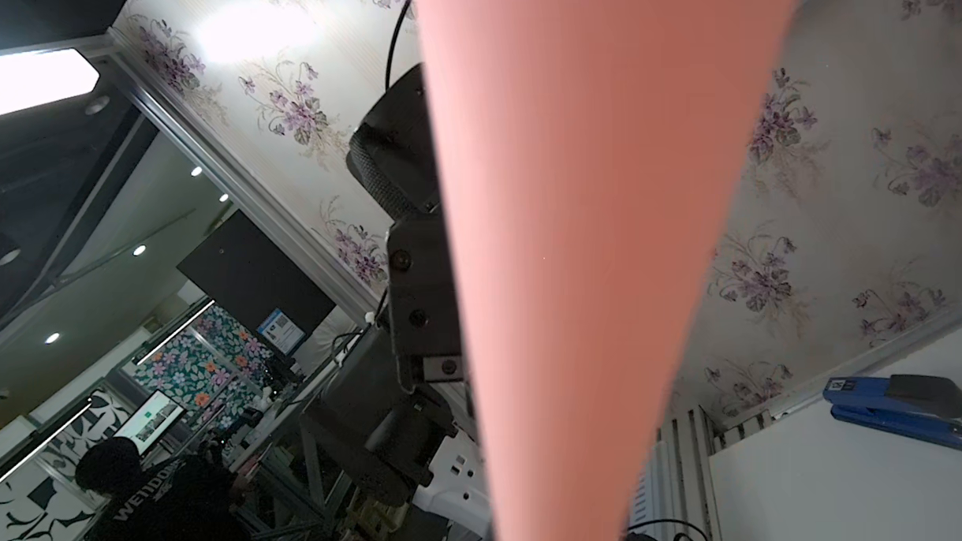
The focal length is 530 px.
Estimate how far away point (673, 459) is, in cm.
74.9
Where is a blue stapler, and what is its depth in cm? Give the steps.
Location: (910, 404)
Opposite edges: (905, 435), (920, 375)
Span in pixels = √((920 - 905)² + (435 - 375)²) = 62 px
True span ≈ 6.4 cm
Distance = focal length × true span / span in pixels = 530 × 6.4 / 62 = 54.7 cm
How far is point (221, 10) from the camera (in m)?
0.692
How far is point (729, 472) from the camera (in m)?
0.667
